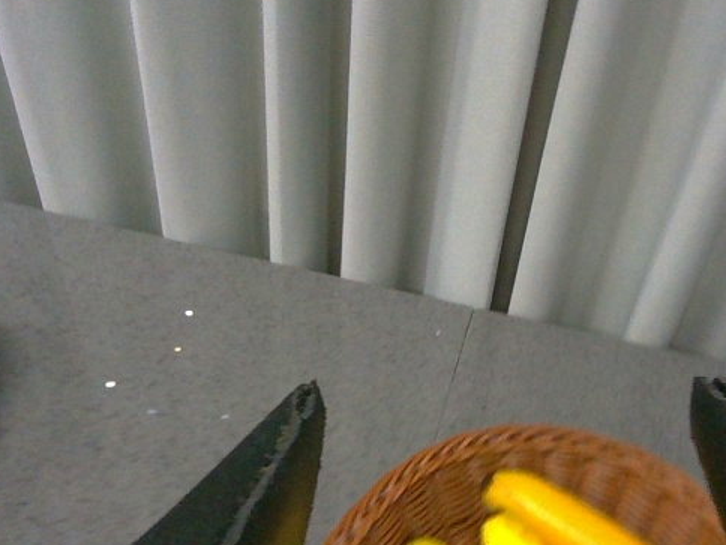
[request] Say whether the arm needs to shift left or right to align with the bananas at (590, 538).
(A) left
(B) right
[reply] B
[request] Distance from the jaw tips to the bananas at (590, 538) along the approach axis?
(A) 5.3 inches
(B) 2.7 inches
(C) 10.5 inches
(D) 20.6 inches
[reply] A
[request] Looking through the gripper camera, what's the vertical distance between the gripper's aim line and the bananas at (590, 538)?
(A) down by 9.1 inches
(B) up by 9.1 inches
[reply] A
